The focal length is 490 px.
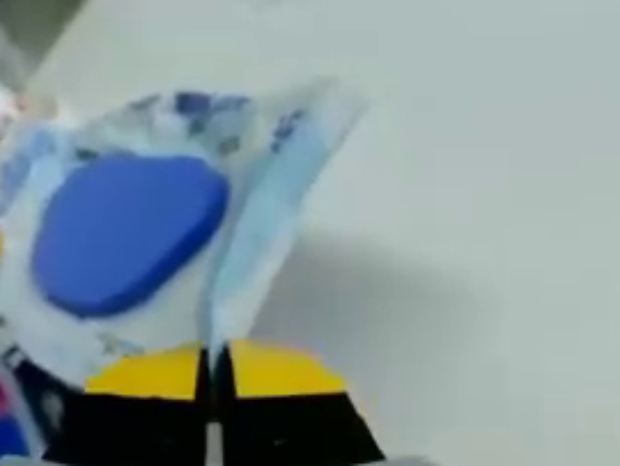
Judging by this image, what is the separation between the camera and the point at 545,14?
0.23 m

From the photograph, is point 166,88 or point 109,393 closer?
point 109,393

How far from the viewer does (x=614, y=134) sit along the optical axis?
0.19 meters

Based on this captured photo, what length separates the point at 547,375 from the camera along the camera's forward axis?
0.530 ft

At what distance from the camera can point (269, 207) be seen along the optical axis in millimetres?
129

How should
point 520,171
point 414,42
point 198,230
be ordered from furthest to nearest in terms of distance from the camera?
point 414,42, point 520,171, point 198,230

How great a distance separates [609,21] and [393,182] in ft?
0.49

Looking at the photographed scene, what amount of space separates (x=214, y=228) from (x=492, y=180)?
0.13 metres

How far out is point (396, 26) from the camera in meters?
0.29

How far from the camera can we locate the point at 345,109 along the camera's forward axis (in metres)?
0.14

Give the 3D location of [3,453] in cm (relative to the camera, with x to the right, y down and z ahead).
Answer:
(-16.3, 14.0, 22.2)

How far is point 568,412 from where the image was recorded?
0.15 m

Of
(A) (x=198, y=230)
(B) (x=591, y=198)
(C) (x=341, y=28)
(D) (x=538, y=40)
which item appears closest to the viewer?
(A) (x=198, y=230)

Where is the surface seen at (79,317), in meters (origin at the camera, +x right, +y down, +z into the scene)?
(-0.073, 0.031, 0.147)

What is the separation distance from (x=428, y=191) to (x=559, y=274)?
0.249ft

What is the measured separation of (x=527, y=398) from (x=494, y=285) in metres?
0.05

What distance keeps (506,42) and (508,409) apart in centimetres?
18.5

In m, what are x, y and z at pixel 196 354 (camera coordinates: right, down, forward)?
(-0.023, 0.027, 0.102)

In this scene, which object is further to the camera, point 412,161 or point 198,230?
point 412,161

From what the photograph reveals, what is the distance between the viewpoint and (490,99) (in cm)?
23.0

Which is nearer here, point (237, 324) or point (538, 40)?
point (237, 324)

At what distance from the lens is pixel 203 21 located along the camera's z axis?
429mm

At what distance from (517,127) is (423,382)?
122mm
